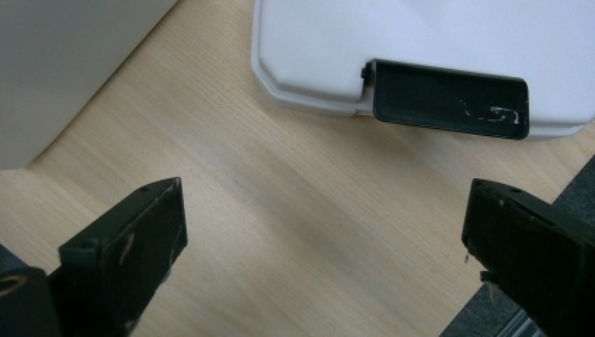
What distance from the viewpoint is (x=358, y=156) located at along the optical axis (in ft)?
0.565

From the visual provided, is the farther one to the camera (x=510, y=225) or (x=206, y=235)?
(x=206, y=235)

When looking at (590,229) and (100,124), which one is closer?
(590,229)

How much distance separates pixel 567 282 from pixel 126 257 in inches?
3.56

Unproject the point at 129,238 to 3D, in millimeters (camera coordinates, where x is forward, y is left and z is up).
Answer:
(65, 36, -15)

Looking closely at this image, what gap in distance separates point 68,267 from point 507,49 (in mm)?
181

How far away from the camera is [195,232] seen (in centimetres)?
17.4

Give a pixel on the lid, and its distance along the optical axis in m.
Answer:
(423, 34), 0.141 m

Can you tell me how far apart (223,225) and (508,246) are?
13.7cm

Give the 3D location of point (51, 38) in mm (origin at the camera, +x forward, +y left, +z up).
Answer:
(121, 98, 52)

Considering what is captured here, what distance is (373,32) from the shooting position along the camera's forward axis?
0.141 m

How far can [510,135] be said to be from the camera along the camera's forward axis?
125 mm

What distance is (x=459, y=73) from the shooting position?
0.430ft

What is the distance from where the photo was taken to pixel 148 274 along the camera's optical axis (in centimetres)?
7.3

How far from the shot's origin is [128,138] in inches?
6.78

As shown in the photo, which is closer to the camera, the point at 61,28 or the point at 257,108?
the point at 61,28

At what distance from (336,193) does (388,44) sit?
8.1 cm

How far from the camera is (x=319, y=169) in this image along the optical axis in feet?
0.566
